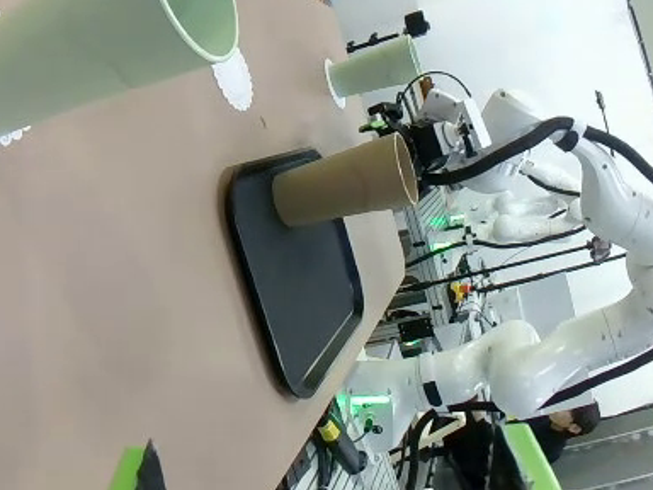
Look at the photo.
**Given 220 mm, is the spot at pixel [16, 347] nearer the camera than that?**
no

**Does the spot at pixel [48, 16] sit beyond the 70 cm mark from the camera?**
no

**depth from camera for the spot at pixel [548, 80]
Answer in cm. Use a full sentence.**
The spot at pixel [548, 80] has a depth from the camera of 347.7 cm.

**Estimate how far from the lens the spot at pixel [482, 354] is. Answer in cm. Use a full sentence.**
From the viewpoint of this photo, the spot at pixel [482, 354] is 110.8 cm away.

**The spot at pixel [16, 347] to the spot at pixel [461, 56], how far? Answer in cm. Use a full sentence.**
The spot at pixel [16, 347] and the spot at pixel [461, 56] sit about 353.2 cm from each other.

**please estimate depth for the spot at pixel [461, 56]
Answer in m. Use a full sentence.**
The distance between the lens and the spot at pixel [461, 56] is 3.501 m.

